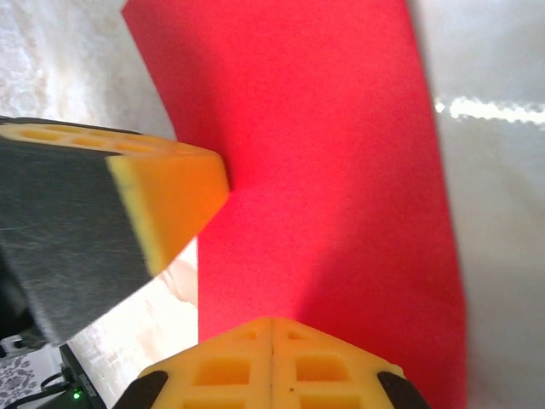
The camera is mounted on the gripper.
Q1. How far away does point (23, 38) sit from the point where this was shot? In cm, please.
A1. 23.8

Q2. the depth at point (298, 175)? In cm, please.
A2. 9.4

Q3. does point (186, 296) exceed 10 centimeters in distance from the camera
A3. yep

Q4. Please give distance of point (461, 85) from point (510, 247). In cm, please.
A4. 3.2

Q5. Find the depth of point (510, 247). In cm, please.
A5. 6.3

